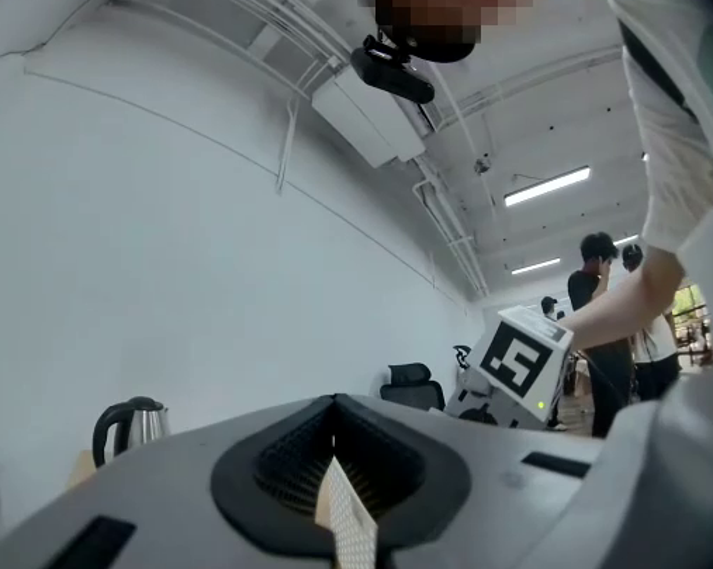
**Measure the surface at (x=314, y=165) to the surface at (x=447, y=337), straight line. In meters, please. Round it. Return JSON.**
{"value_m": 3.0}

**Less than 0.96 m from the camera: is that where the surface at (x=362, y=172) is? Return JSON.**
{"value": false}

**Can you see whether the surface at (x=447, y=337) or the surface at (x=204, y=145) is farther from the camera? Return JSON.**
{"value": "surface at (x=447, y=337)"}

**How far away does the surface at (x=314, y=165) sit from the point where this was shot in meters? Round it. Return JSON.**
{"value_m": 1.5}

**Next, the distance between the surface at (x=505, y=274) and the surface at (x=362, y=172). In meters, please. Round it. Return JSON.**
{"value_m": 5.6}

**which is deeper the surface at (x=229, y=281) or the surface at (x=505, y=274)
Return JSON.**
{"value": "surface at (x=505, y=274)"}

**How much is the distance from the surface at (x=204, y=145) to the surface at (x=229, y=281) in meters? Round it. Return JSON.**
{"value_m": 0.7}

